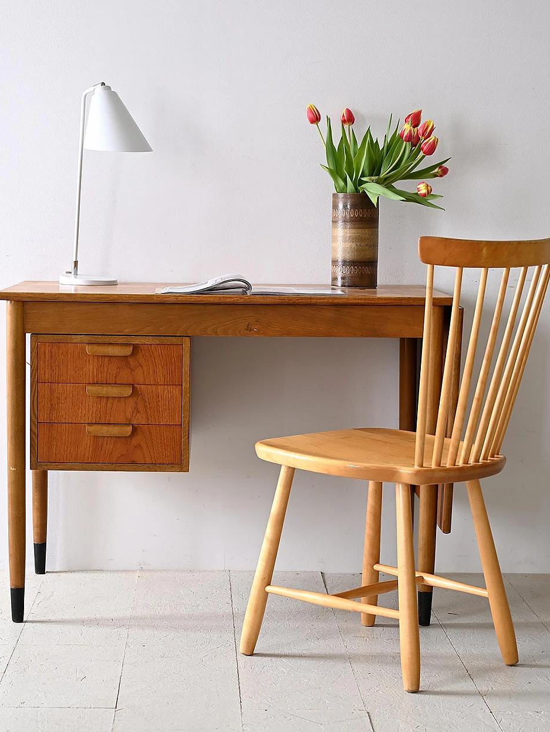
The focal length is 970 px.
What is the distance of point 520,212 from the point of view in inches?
103

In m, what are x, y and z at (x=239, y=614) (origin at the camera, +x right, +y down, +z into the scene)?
(-0.09, 0.60, 2.32)

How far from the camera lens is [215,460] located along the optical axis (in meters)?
2.65

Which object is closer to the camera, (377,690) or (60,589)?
(377,690)

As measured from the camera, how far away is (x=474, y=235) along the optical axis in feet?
8.65

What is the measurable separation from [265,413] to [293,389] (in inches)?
4.0

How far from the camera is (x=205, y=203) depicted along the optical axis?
259 cm

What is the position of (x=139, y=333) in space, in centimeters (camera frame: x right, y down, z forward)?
(-30, -7, 217)

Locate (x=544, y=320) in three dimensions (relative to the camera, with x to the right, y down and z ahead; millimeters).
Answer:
(733, -122, 2670)

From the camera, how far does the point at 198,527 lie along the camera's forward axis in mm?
2653

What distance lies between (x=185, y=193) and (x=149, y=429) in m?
0.72

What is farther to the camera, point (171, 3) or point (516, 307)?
point (171, 3)

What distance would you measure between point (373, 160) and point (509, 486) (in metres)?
0.98

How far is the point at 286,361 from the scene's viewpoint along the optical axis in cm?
264

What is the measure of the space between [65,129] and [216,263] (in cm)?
52

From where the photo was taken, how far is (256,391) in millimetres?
2644

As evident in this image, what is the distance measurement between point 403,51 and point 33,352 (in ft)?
4.10

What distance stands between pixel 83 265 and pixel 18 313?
47 centimetres

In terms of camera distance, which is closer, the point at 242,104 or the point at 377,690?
the point at 377,690

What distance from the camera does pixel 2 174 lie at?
8.35 feet

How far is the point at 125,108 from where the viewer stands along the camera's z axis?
7.95 feet
